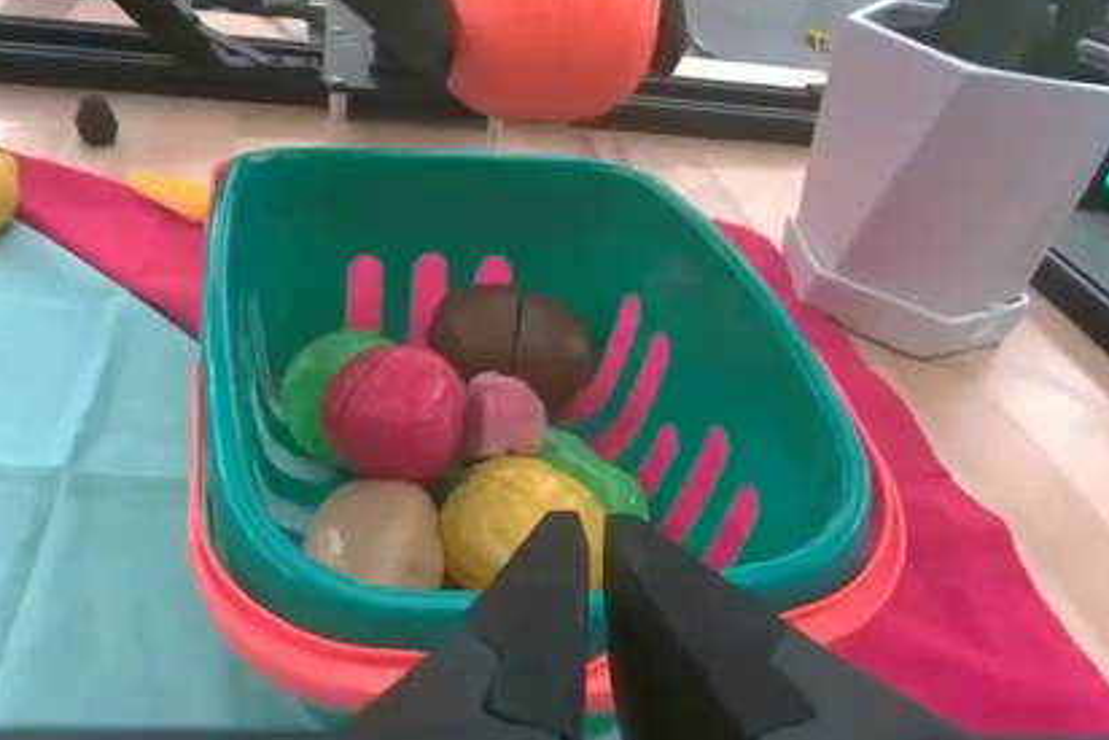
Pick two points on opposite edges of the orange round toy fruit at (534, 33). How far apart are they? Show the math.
Actual size ≈ 4.3 cm
Edge pixels: (458, 33), (655, 33)
Size in the image = 655 - 458 = 197 px
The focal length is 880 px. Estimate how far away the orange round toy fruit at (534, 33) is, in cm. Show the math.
Depth = focal length · actual size / size in the image = 880 · 4.3 / 197 = 19.2 cm
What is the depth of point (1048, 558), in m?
0.345
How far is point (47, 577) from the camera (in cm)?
26.8
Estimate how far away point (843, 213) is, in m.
0.440
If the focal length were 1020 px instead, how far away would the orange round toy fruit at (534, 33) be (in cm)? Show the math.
Depth = focal length · actual size / size in the image = 1020 · 4.3 / 197 = 22.3 cm
